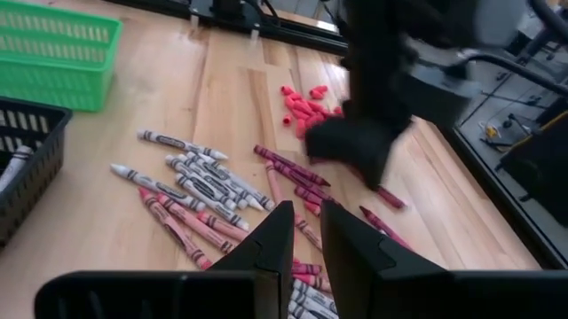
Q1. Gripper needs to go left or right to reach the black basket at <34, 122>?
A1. Left.

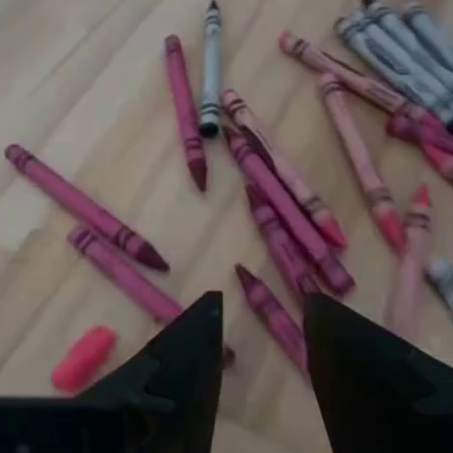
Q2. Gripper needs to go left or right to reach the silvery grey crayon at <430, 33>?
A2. Right.

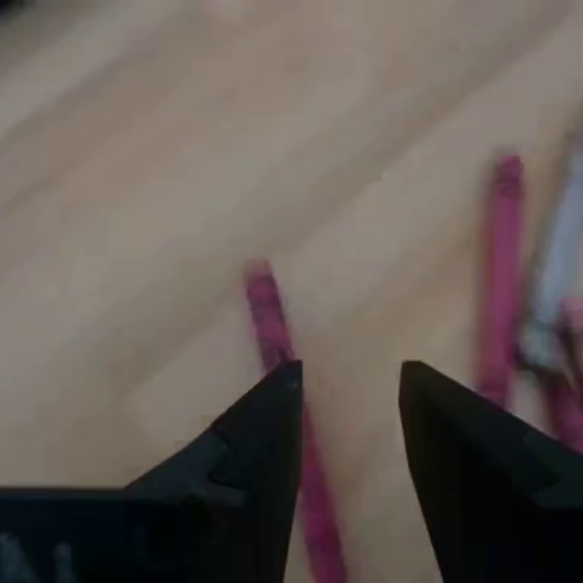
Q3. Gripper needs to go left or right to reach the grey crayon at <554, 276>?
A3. Right.

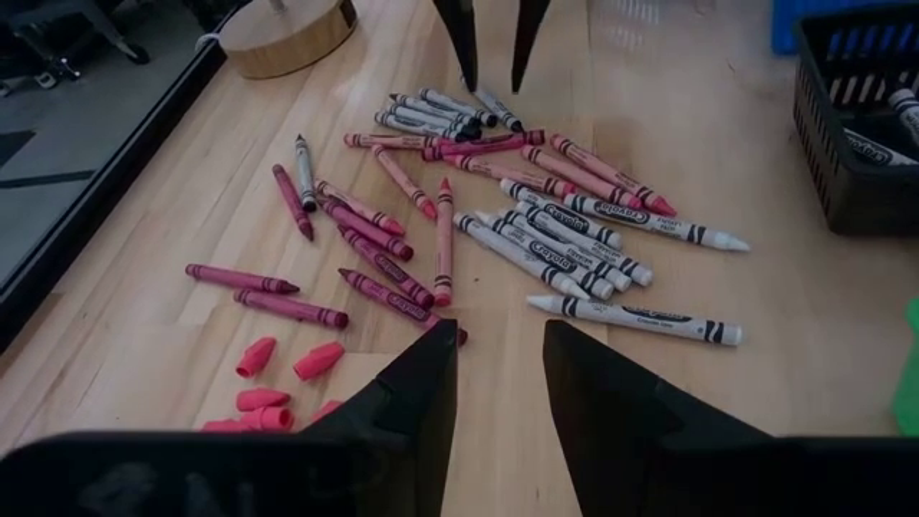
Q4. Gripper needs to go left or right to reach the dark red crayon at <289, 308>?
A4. Left.

